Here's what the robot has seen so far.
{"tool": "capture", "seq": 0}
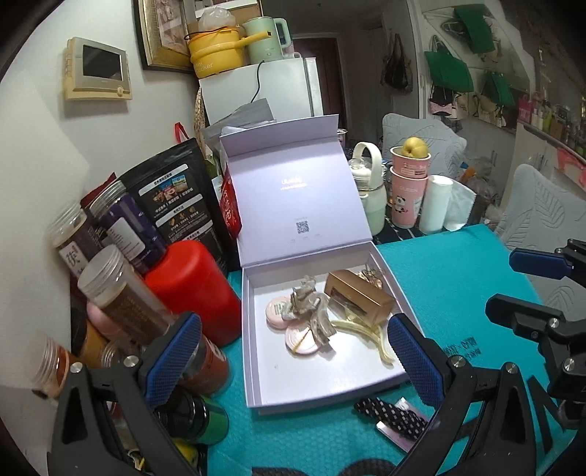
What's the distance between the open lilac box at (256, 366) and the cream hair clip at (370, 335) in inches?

approximately 6.5 inches

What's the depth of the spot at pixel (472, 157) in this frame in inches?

approximately 57.4 inches

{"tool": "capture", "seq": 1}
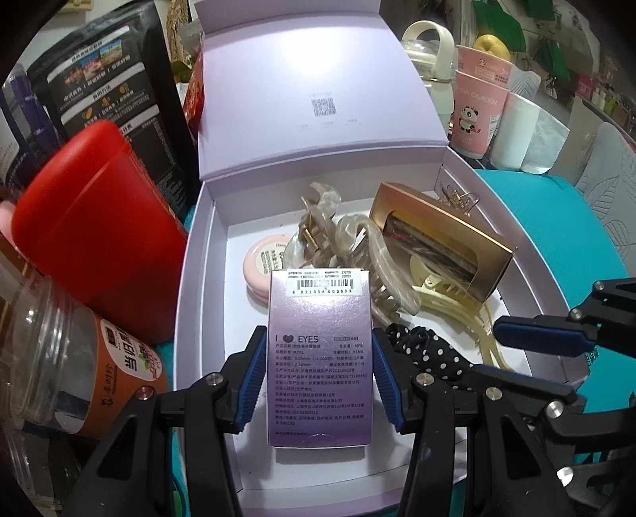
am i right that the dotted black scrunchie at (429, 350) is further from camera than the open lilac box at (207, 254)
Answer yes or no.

no

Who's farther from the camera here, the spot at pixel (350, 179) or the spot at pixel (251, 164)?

the spot at pixel (350, 179)

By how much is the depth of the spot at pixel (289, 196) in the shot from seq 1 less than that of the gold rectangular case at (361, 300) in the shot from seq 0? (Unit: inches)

3.0 inches

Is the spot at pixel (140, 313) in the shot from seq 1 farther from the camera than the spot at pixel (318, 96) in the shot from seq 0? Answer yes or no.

no

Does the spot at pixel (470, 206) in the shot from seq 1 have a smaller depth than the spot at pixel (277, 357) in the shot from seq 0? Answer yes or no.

yes

